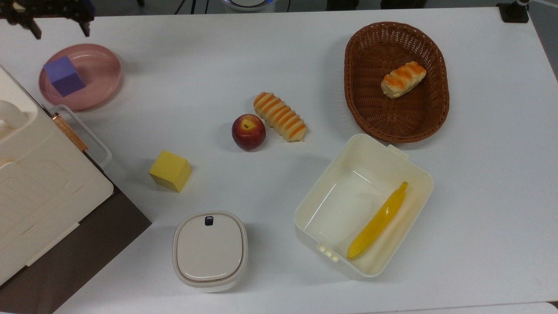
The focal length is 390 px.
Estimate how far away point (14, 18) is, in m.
0.71
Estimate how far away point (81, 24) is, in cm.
73.9
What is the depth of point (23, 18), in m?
0.71
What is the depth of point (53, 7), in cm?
68.7
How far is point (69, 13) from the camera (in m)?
0.71
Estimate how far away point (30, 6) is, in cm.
67.9
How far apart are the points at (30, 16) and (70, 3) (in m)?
0.07
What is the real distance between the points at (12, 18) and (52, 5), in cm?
8.7
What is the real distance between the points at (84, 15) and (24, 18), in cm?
10.2
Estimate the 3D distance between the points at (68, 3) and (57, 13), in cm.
3.2
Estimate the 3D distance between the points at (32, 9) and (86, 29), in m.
0.10
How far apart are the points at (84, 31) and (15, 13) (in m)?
0.12
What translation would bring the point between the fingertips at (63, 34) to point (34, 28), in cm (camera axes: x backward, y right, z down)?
2.8, -4.0, -0.2
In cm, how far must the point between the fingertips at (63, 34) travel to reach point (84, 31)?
5.0
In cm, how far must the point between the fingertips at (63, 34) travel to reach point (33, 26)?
5.1
